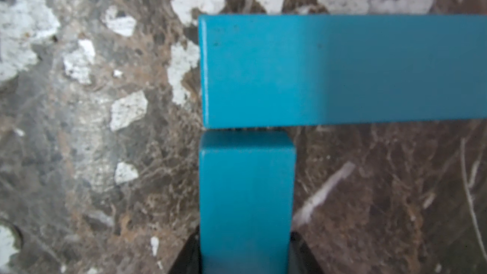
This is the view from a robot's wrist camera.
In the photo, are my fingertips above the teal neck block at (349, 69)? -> no
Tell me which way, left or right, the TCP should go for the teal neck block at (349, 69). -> right
